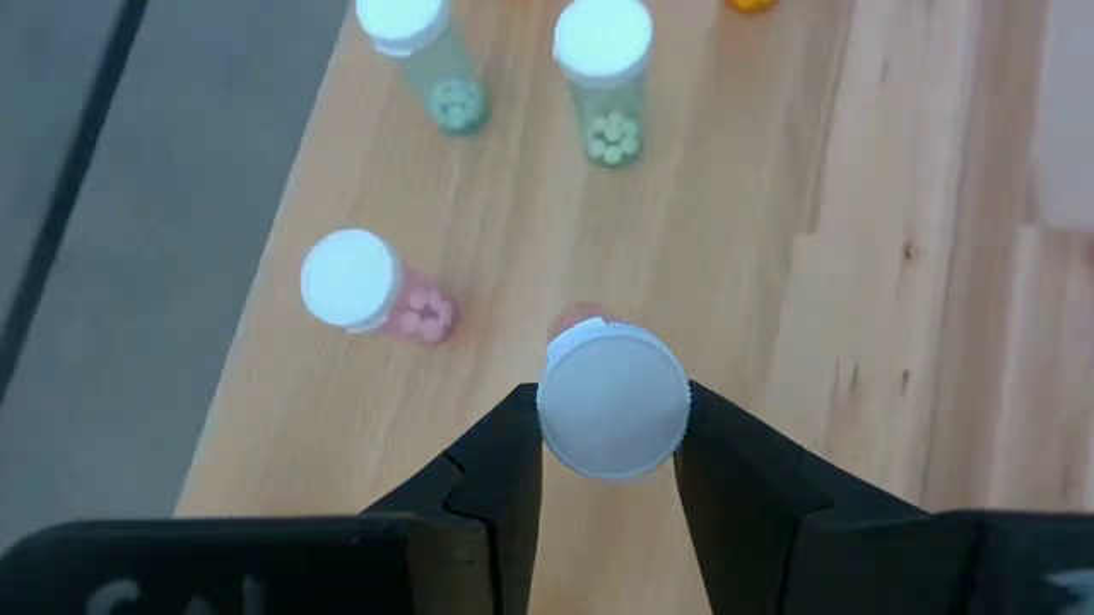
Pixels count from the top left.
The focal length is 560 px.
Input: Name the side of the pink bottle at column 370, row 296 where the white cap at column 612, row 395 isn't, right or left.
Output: left
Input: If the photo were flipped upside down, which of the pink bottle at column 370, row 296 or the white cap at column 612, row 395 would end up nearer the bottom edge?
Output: the pink bottle
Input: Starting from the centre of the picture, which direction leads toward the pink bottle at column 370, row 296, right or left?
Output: left
